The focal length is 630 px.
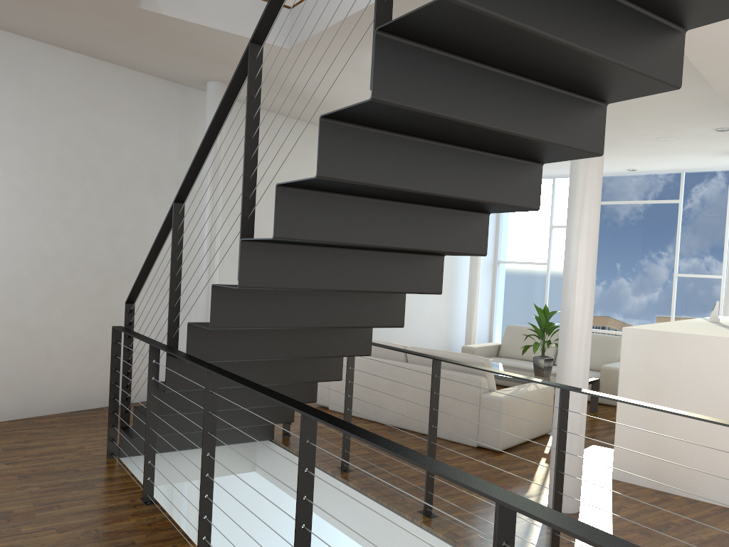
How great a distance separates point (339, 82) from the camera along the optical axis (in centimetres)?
451

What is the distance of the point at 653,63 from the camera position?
175cm

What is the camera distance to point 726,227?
7042mm

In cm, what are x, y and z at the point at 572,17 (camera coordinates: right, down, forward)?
(51, -67, 154)

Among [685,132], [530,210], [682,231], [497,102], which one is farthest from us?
[682,231]

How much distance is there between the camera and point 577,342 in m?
2.92

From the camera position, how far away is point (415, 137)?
1909mm

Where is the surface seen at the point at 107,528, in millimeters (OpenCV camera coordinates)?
(-1017, 946, 2501)

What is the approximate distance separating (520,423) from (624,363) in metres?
0.85

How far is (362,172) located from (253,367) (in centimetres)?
147

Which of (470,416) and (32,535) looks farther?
(470,416)

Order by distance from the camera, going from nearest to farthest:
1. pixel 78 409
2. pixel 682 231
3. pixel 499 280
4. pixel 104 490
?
pixel 104 490 < pixel 78 409 < pixel 682 231 < pixel 499 280

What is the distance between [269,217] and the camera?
5569 mm

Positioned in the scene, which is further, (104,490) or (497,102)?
(104,490)

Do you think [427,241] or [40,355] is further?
[40,355]

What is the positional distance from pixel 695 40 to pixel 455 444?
258 cm

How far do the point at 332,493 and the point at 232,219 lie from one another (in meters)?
2.70

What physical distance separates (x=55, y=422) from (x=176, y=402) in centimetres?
148

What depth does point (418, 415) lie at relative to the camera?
4.25 m

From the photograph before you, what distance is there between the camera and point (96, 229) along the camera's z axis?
4.36m

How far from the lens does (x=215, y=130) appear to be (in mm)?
2431

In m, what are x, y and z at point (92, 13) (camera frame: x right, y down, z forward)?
(-1.49, -1.52, 3.47)

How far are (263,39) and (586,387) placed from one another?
2.06 metres
